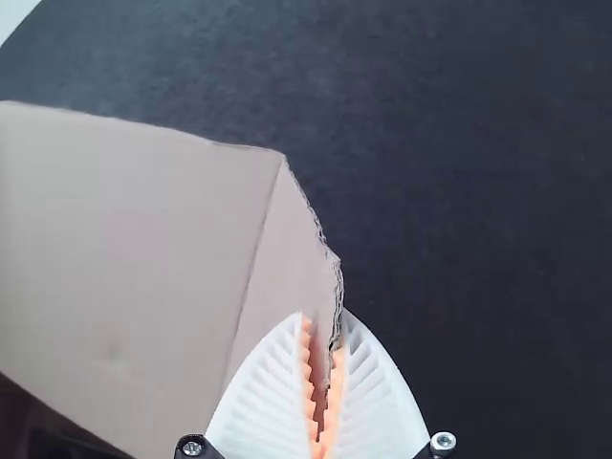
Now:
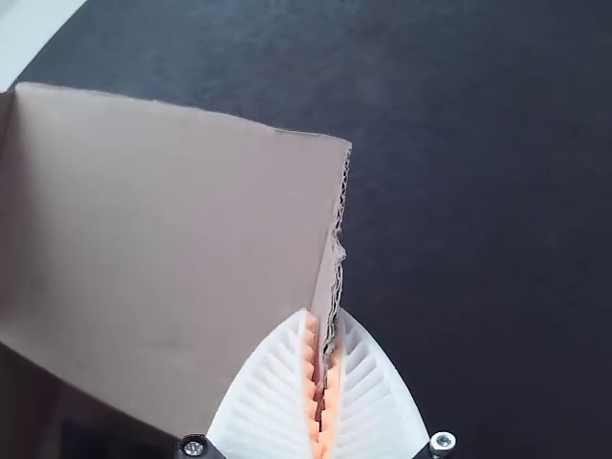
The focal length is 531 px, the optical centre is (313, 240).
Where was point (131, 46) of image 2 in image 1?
[83, 46]
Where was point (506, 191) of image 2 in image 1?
[468, 187]
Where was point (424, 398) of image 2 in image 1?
hidden
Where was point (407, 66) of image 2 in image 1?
[363, 56]
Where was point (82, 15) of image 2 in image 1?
[38, 16]
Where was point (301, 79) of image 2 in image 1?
[251, 74]
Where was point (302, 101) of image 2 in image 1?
[251, 97]
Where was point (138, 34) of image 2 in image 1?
[90, 34]
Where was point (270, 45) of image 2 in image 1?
[220, 39]
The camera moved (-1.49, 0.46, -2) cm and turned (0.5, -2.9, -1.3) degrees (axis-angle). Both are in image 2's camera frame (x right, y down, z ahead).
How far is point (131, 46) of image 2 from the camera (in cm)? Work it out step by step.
Same point in image 1: (83, 46)
Lens distortion: too large to triangulate
Depth by eye ≈ 46.6 cm
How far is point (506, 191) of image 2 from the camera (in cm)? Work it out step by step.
Same point in image 1: (468, 187)
Lens distortion: too large to triangulate
Depth by eye ≈ 31.3 cm
